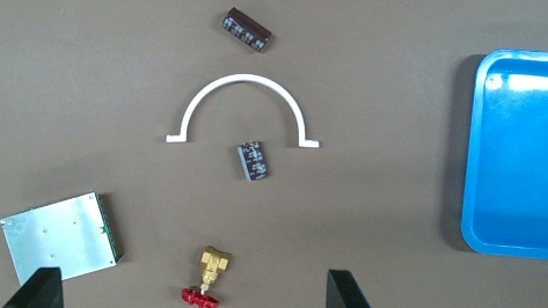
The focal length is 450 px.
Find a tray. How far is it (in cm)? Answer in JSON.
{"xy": [526, 193], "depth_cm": 59.5}
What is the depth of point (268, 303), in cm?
61.1
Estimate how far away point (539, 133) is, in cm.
59.4
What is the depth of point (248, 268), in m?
0.610
